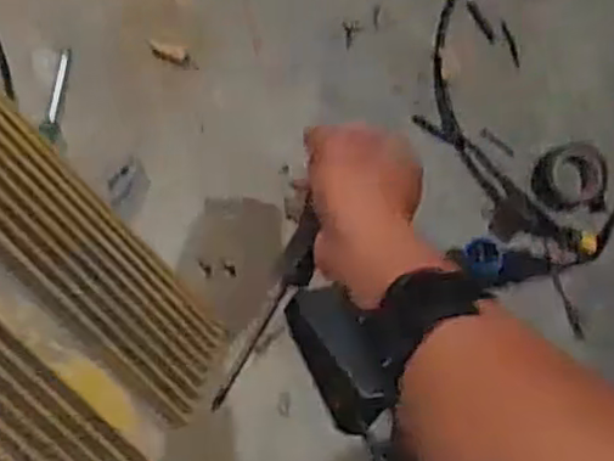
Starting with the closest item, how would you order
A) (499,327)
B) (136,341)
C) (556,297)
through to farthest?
1. (136,341)
2. (499,327)
3. (556,297)

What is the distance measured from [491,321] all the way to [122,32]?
43.4 cm

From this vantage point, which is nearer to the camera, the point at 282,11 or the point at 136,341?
the point at 136,341

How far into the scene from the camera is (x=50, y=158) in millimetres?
272

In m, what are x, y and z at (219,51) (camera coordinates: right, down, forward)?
(-0.078, -0.160, 0.701)

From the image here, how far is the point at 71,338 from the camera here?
0.856ft

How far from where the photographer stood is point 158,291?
293 millimetres

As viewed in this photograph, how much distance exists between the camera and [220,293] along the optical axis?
700 mm

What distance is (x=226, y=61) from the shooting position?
0.702 m

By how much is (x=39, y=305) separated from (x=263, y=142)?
0.464m

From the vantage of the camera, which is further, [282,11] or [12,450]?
[282,11]

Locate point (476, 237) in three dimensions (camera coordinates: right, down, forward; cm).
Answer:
(14.2, 0.5, 71.0)

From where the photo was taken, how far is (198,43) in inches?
27.38

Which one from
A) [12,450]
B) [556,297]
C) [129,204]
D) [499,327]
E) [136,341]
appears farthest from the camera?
[556,297]

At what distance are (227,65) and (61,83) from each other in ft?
0.487

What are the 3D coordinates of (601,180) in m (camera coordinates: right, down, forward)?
(0.259, -0.046, 0.754)

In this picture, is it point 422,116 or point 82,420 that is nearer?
point 82,420

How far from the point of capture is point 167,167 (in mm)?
693

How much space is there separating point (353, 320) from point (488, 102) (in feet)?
1.279

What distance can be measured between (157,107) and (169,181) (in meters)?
0.067

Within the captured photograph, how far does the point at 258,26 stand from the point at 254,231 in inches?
7.25

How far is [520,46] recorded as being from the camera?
0.751m

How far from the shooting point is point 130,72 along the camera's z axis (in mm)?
683
